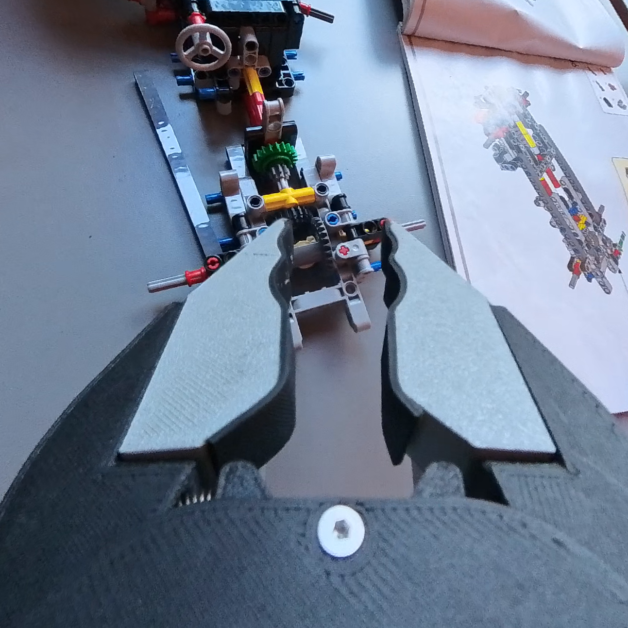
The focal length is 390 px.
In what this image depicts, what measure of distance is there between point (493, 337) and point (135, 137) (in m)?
0.197

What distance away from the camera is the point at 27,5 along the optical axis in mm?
202

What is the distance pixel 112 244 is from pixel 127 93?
0.088m

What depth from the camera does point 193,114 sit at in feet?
0.674

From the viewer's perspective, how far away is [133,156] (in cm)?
19.3

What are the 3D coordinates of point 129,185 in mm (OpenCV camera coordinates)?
(-89, -64, 189)

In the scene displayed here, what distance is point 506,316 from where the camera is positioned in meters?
0.089

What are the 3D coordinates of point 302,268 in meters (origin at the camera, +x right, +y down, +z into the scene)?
(-0.005, -0.022, 0.179)

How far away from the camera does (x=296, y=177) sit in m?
0.196

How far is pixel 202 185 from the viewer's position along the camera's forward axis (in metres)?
0.197

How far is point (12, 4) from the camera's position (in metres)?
0.200

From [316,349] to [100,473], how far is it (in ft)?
0.418

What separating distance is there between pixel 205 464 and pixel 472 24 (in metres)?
0.313

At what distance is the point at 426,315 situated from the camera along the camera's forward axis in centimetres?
9.1

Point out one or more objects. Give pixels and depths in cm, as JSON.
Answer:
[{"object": "instruction booklet", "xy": [554, 199], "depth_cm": 23.7}]
